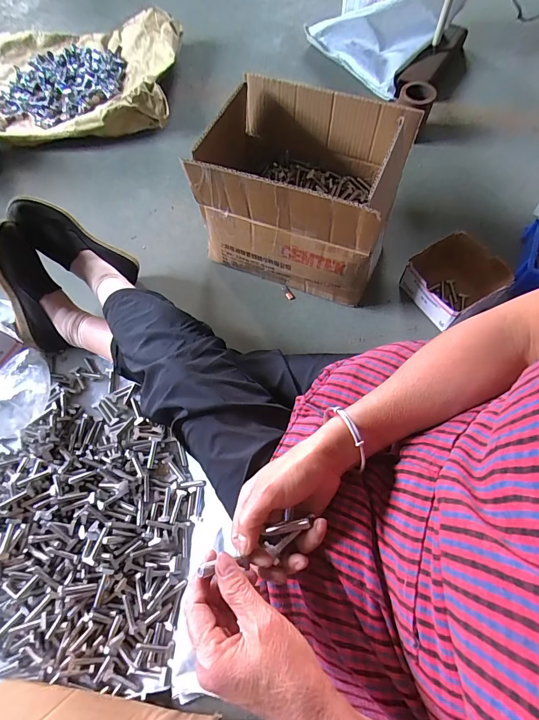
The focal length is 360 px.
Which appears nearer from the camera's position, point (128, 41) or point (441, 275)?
point (441, 275)

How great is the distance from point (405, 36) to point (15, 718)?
160.1cm

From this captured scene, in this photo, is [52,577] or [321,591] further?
[52,577]

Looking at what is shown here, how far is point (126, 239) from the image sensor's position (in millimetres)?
871

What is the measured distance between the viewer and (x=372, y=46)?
3.302ft

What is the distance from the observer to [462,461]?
24.3 cm

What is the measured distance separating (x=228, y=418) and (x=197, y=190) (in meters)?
0.44

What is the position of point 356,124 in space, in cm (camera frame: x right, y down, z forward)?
(15.8, -42.8, 65.4)

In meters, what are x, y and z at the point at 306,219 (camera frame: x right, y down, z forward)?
(0.060, -0.228, 0.584)

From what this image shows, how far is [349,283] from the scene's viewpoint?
0.69 meters

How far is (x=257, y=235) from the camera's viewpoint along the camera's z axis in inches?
26.73

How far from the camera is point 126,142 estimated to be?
39.02 inches

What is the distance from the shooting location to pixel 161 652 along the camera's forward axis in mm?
536

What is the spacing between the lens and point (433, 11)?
937 mm

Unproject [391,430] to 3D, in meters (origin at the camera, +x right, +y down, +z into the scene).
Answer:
(0.112, 0.065, 0.331)

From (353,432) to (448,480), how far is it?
0.333ft

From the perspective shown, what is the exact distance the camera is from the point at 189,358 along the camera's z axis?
0.47 m

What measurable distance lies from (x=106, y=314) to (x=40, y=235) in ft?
0.66

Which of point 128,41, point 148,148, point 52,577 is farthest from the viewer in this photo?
point 128,41

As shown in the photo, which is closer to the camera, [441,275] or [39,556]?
[39,556]

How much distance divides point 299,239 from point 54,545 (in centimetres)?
65.2

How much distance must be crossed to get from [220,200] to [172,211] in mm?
307

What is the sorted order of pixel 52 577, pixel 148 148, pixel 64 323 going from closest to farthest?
pixel 52 577 < pixel 64 323 < pixel 148 148
